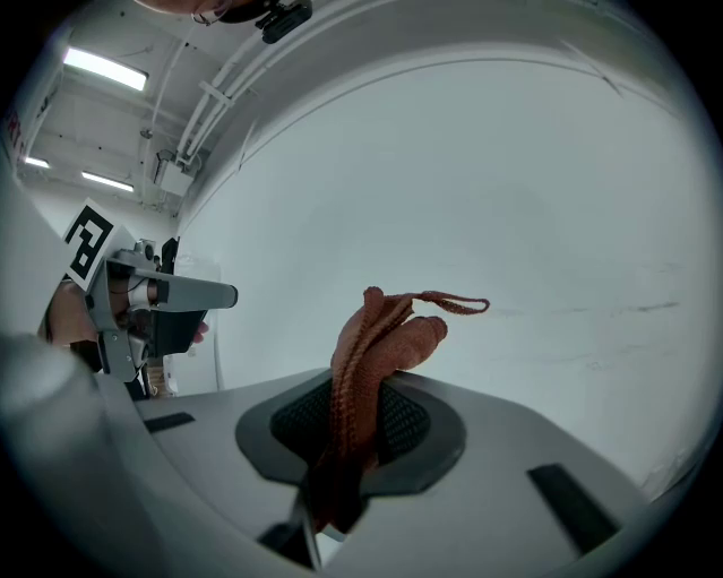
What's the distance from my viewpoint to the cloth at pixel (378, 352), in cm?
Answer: about 8.9 cm
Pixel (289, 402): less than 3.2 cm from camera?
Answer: no
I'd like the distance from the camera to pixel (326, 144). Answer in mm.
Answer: about 611 mm
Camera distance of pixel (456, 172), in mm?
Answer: about 375 mm
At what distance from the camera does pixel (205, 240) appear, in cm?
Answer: about 125.6 cm
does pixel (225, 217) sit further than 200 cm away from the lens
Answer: no
